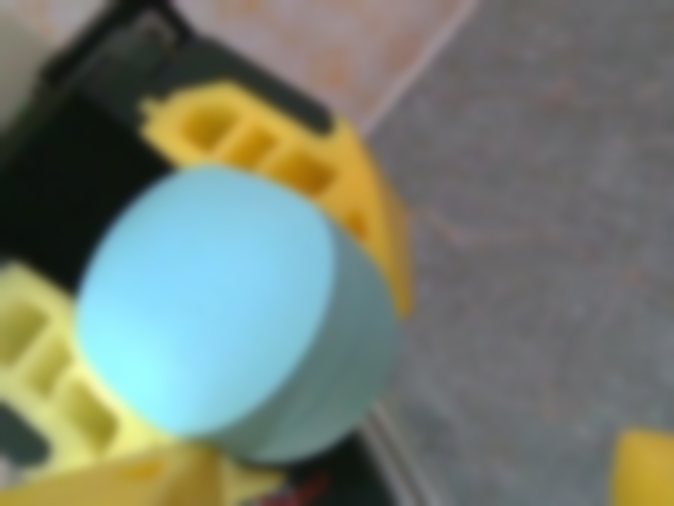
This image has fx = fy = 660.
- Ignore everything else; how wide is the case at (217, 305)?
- 3.8 cm
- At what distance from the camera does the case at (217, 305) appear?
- 9.3 cm
